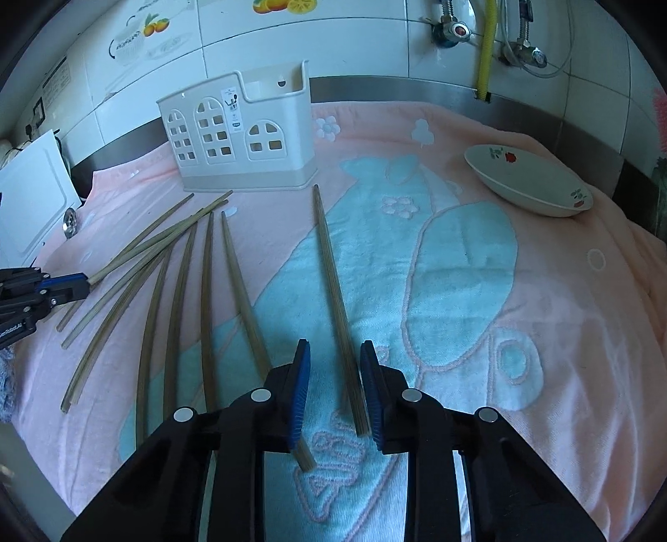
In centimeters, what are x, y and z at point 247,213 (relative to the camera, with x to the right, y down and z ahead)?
(-8.4, -6.9, 23.8)

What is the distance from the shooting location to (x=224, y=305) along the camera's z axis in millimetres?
160

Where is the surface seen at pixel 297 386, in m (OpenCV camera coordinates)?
(-0.012, 0.036, 0.084)

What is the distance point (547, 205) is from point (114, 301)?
0.427 metres

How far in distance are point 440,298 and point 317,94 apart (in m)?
0.343

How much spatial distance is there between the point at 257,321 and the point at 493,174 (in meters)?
0.325

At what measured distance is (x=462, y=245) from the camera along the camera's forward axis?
0.184m

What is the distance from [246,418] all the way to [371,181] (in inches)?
10.34

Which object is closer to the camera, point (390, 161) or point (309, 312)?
point (309, 312)

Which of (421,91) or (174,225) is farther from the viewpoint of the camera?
(421,91)

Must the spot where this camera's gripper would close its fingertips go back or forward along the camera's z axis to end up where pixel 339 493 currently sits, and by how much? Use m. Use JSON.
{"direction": "back", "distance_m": 0.045}

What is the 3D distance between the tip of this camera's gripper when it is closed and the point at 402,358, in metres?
0.036

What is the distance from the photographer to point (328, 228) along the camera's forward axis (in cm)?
21.0

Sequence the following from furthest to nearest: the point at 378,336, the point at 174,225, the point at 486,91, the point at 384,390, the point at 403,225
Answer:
the point at 486,91, the point at 174,225, the point at 403,225, the point at 378,336, the point at 384,390

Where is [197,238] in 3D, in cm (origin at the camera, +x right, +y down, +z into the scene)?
(-12.9, -4.3, 21.7)

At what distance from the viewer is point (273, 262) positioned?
18.5 cm

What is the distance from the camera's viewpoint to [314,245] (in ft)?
0.640

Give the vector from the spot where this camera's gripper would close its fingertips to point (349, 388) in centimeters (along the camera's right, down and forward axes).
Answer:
(0.7, 1.5, -1.1)

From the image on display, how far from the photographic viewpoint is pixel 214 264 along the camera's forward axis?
0.190m

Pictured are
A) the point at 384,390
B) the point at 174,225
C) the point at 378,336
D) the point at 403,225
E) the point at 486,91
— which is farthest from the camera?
the point at 486,91

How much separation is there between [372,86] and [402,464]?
16.57 inches

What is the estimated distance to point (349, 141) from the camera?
1.139 ft

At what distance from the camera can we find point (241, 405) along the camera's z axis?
0.234 ft

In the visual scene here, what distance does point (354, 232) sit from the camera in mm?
203

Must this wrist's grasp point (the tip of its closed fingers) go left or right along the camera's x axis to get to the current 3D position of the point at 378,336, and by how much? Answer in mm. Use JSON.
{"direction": "right", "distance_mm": 24}

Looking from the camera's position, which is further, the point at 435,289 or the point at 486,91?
the point at 486,91

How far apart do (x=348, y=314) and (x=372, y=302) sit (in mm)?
17
